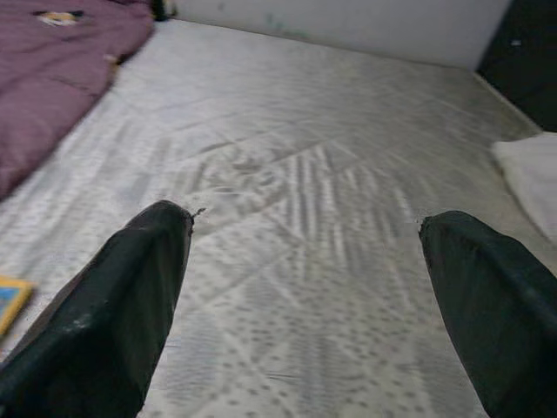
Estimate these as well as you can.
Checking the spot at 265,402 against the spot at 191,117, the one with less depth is the spot at 265,402.
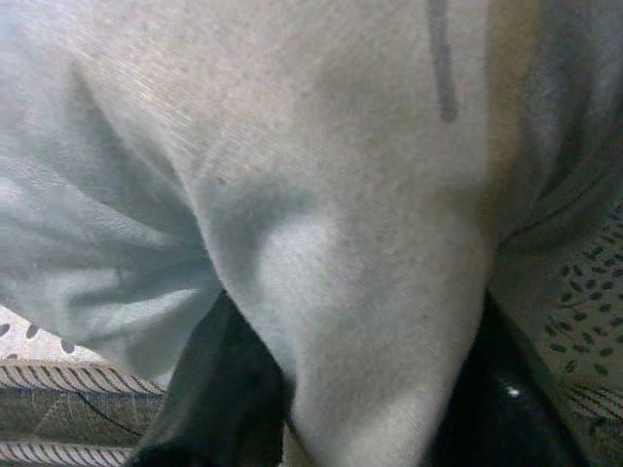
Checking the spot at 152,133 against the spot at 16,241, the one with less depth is the spot at 152,133.
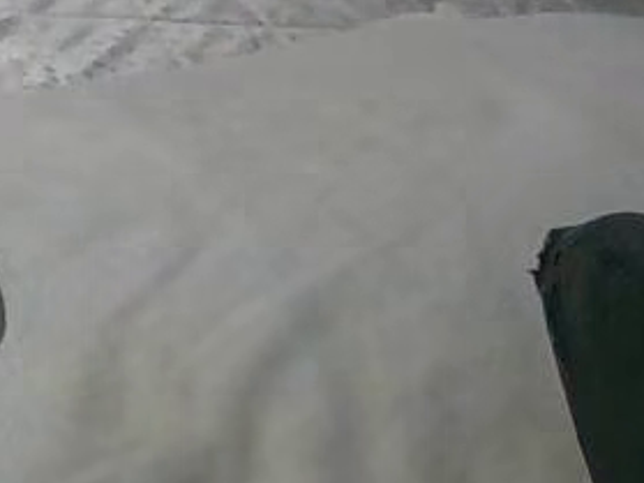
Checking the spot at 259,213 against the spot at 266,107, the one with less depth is the spot at 259,213.
